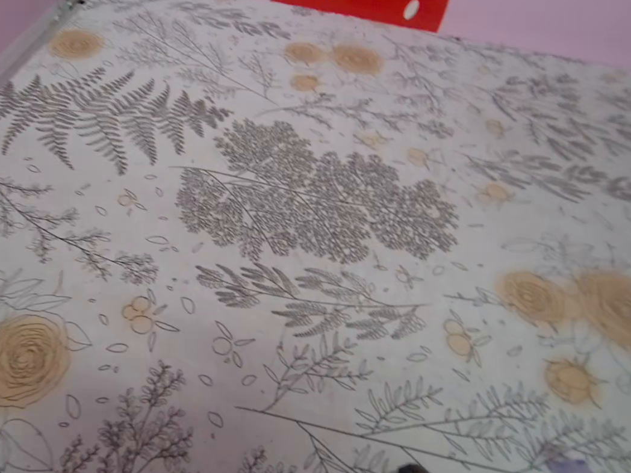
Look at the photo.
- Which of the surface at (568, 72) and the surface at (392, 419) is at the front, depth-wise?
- the surface at (392, 419)
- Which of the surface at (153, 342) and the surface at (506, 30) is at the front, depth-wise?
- the surface at (153, 342)
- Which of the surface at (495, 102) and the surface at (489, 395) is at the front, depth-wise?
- the surface at (489, 395)
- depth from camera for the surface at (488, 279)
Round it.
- 23 centimeters
